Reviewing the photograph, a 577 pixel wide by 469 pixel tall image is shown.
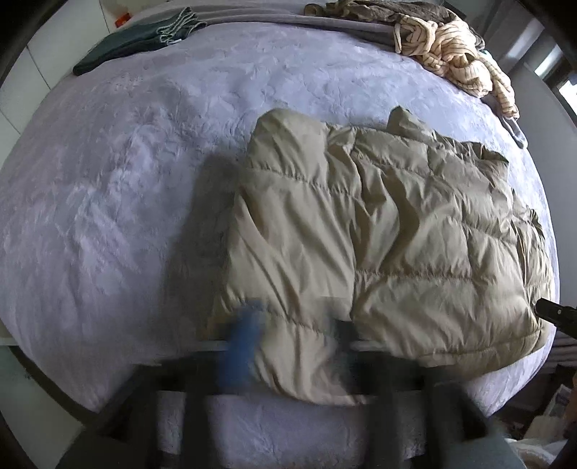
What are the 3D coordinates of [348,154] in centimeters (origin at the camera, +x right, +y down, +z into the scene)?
(5.9, -9.2, 20.4)

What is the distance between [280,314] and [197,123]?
286 mm

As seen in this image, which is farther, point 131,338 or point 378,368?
point 131,338

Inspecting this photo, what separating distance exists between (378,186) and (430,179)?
0.227ft

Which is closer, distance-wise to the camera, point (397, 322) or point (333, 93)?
point (397, 322)

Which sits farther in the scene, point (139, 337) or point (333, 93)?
point (333, 93)

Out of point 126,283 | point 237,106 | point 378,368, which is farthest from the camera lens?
point 237,106

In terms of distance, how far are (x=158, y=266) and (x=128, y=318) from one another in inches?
2.71

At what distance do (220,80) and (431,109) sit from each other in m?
0.438

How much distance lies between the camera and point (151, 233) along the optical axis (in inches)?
8.70

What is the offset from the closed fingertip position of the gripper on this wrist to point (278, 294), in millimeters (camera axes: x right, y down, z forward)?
(-7, -2, 26)

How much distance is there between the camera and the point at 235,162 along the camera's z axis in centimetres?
25.9

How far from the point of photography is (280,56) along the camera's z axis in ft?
1.109

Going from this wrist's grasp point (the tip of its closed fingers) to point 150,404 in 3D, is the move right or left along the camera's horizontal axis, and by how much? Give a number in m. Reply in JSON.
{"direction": "left", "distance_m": 0.043}

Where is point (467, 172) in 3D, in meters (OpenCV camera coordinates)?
(0.228, -0.096, 0.206)

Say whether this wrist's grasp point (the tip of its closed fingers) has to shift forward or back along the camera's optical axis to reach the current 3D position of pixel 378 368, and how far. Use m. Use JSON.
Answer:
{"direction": "back", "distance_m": 0.066}

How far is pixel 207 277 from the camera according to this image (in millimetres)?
212

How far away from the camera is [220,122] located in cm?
27.6

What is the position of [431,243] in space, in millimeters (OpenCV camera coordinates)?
(129, -4, 174)

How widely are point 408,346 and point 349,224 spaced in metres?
0.117

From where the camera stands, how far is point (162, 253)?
8.52 inches

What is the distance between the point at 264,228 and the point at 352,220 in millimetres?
76

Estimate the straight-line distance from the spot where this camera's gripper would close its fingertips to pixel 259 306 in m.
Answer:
0.029

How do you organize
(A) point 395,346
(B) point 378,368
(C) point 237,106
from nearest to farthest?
1. (B) point 378,368
2. (A) point 395,346
3. (C) point 237,106

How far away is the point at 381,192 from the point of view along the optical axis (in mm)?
192

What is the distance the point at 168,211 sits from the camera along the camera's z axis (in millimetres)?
232

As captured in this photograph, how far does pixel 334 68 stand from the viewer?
34.1 centimetres
